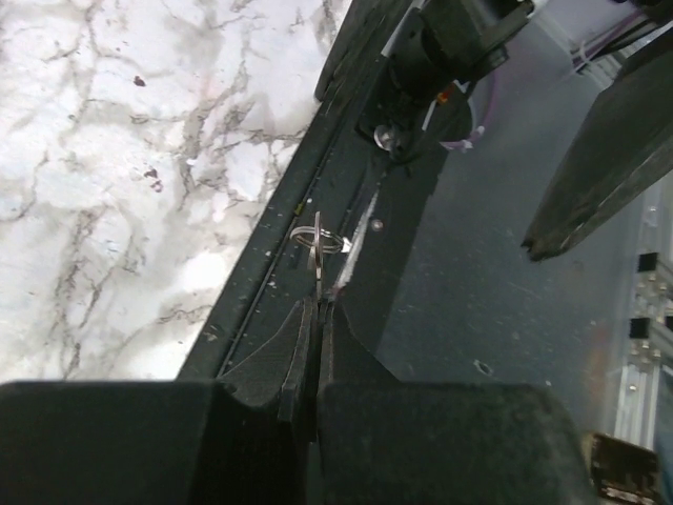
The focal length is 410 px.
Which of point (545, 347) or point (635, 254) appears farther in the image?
point (635, 254)

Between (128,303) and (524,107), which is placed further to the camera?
(524,107)

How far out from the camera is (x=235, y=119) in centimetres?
37.2

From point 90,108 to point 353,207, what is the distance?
0.782 ft

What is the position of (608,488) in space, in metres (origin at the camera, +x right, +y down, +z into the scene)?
(0.325, 0.280, 0.494)

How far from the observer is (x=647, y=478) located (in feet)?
1.731

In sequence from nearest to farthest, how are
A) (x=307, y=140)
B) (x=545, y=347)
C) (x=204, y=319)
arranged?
(x=204, y=319) → (x=307, y=140) → (x=545, y=347)

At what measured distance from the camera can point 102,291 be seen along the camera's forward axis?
0.986 feet

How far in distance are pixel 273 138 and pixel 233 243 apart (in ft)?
0.360

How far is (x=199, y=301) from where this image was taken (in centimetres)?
33.1

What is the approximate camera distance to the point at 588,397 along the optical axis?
530 millimetres

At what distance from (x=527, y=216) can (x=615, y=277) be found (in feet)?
0.645

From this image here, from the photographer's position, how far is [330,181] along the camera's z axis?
0.408 metres

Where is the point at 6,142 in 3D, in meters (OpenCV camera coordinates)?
(-0.236, -0.082, 0.289)

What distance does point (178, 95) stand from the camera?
13.84 inches

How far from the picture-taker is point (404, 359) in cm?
40.8

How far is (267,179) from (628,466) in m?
0.567

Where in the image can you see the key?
(318, 244)
